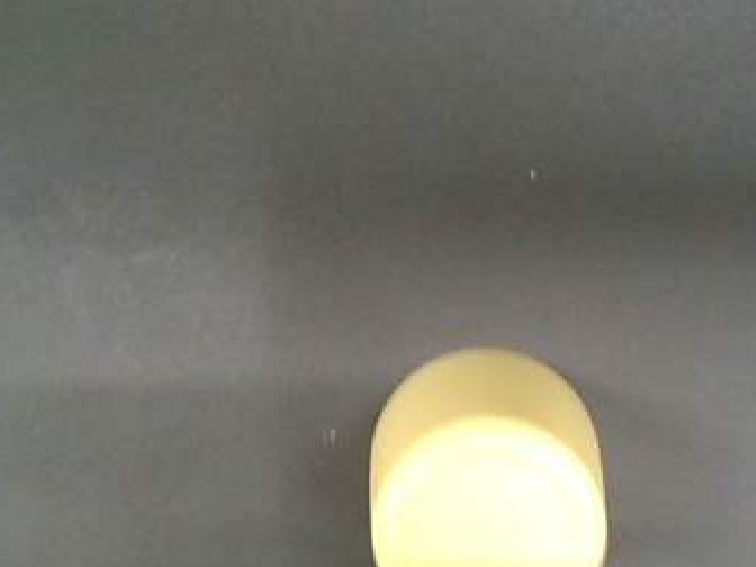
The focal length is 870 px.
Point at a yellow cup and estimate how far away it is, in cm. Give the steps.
Position in the image: (487, 500)
Opposite edges: (370, 499), (606, 499)
Size in pixels = 606 - 370 = 236 px
Physical size ≈ 5.8 cm
Depth = focal length × physical size / size in pixels = 870 × 5.8 / 236 = 21.4 cm
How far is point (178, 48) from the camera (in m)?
0.282
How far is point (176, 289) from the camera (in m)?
0.289
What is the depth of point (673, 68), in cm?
28.1
